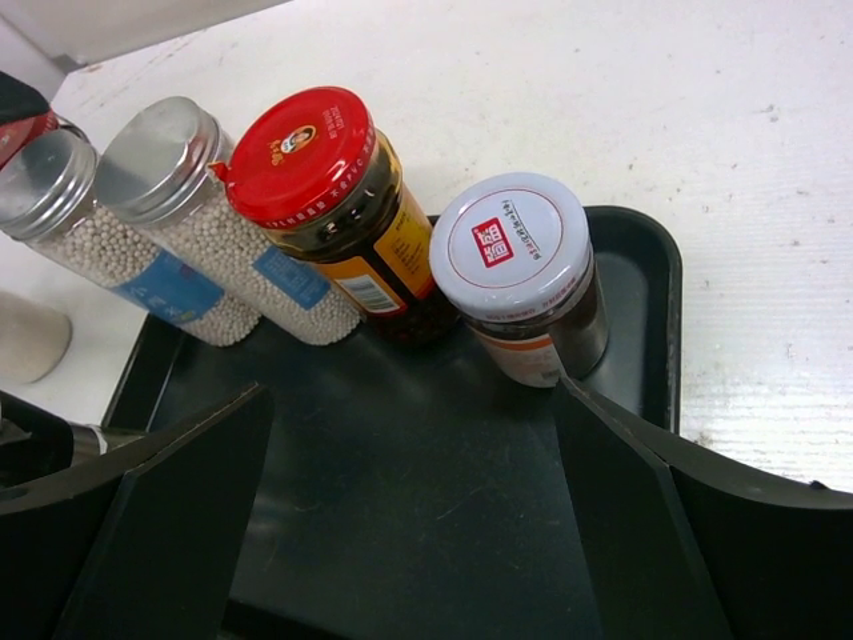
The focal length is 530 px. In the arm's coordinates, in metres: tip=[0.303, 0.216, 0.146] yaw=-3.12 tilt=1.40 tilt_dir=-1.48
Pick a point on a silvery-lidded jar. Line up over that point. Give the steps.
Silvery-lidded jar: pixel (51, 212)
Spot straight below the gripper: (520, 482)
Offset right in the picture: about -0.171 m
Offset up in the picture: about 0.107 m
Picture right, in the arm's axes = (cos(yaw), sin(yaw)) = (cos(-3.12), sin(-3.12)) = (-1.000, -0.022)
Picture up, in the arm's axes = (-sin(yaw), cos(yaw)) = (0.022, -1.000)
Move = offset right * picture right + offset up * picture up = -0.171 * (-1.000, -0.022) + 0.107 * (0.022, -1.000) = (0.173, -0.103) m
Goal = tip + move = (0.303, 0.216) + (0.173, -0.103) = (0.476, 0.113) m
Length of the move = sqrt(0.173^2 + (-0.103)^2) = 0.201 m
Already lined up (within 0.02 m)? 0.201 >= 0.02, so no
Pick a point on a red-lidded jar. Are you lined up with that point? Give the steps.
Red-lidded jar: pixel (315, 174)
Spot straight below the gripper: (520, 482)
Offset right in the picture: about -0.033 m
Offset up in the picture: about 0.086 m
Picture right, in the arm's axes = (cos(yaw), sin(yaw)) = (cos(-3.12), sin(-3.12)) = (-1.000, -0.022)
Picture up, in the arm's axes = (-sin(yaw), cos(yaw)) = (0.022, -1.000)
Move = offset right * picture right + offset up * picture up = -0.033 * (-1.000, -0.022) + 0.086 * (0.022, -1.000) = (0.035, -0.085) m
Goal = tip + move = (0.303, 0.216) + (0.035, -0.085) = (0.338, 0.131) m
Length of the move = sqrt(0.035^2 + (-0.085)^2) = 0.092 m
Lined up (within 0.02 m)? 0.092 >= 0.02, so no
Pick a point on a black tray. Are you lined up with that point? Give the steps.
Black tray: pixel (413, 516)
Spot straight below the gripper: (520, 482)
Offset right in the picture: about -0.056 m
Offset up in the picture: about -0.012 m
Picture right, in the arm's axes = (cos(yaw), sin(yaw)) = (cos(-3.12), sin(-3.12)) = (-1.000, -0.022)
Picture up, in the arm's axes = (-sin(yaw), cos(yaw)) = (0.022, -1.000)
Move = offset right * picture right + offset up * picture up = -0.056 * (-1.000, -0.022) + (-0.012) * (0.022, -1.000) = (0.056, 0.013) m
Goal = tip + move = (0.303, 0.216) + (0.056, 0.013) = (0.359, 0.229) m
Length of the move = sqrt(0.056^2 + 0.013^2) = 0.057 m
Lined up (within 0.02 m)? 0.057 >= 0.02, so no
